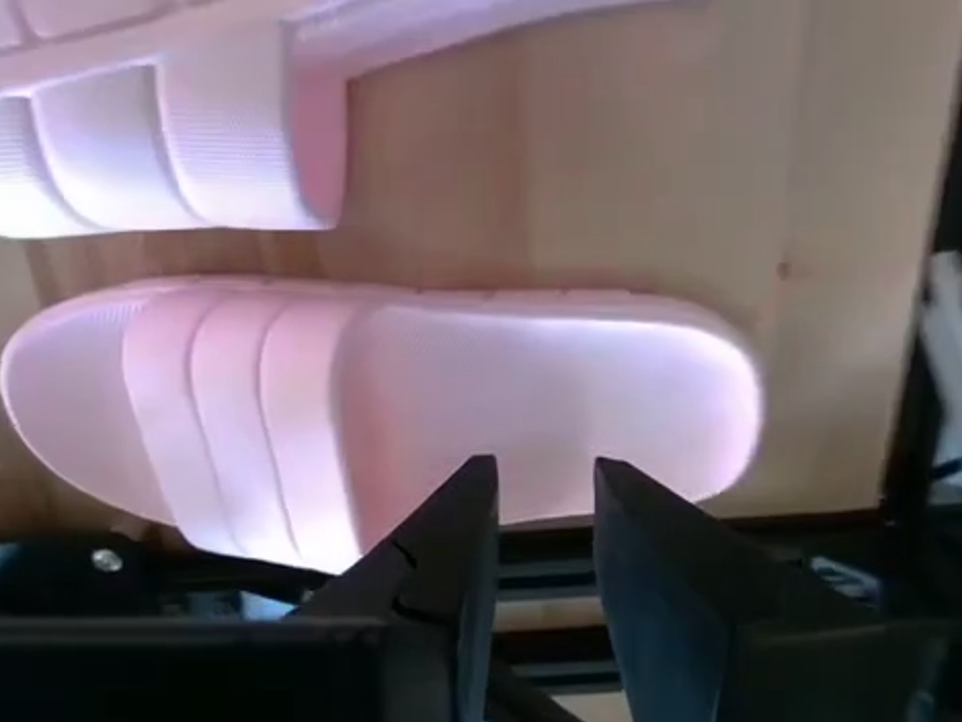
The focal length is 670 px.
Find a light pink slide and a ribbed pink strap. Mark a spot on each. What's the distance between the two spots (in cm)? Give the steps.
Light pink slide: pixel (259, 409), depth ≈ 19.0 cm
Ribbed pink strap: pixel (306, 339), depth ≈ 18.7 cm
Offset across the image ≈ 2.5 cm
Depth offset = 19.0 - 18.7 = 0.3 cm
Distance = sqrt(offset across the image^2 + depth offset^2) = sqrt(2.5^2 + 0.3^2) = 2.5 cm
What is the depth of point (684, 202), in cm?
23.0
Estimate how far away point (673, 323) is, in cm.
21.8
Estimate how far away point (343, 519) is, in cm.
20.0
